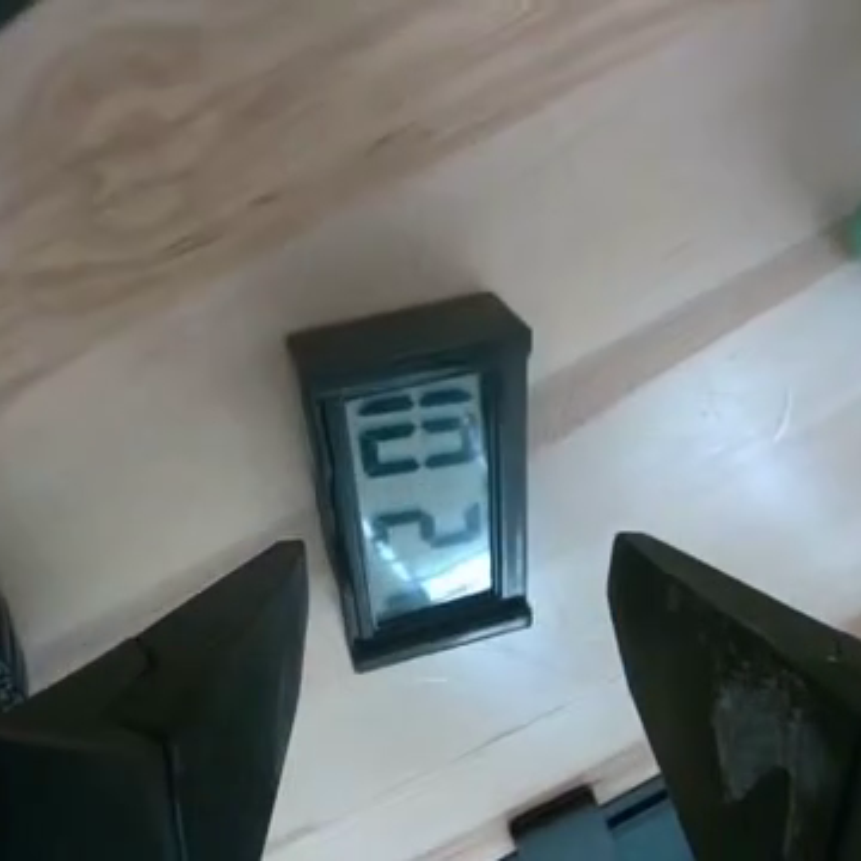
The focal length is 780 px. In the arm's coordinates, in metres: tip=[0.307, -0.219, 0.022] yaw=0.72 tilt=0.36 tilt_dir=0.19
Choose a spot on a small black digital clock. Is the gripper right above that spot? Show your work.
Small black digital clock: pixel (417, 508)
Where the gripper would land: (415, 486)
Error right in the picture ≈ 0.000 m
Error up in the picture ≈ -0.004 m
Picture right, in the arm's axes = (cos(yaw), sin(yaw)) = (cos(0.72), sin(0.72)) = (0.752, 0.659)
Picture up, in the arm's axes = (-sin(yaw), cos(yaw)) = (-0.659, 0.752)
Move = error right × picture right + error up × picture up = 0.000 × (0.752, 0.659) + (-0.004) × (-0.659, 0.752) = (0.003, -0.003) m
Goal = tip + move = (0.307, -0.219) + (0.003, -0.003) = (0.310, -0.222) m
Distance to move = √(0.003² + (-0.003)²) = 0.004 m
Lined up (within 0.02 m)? 0.004 < 0.02, so yes
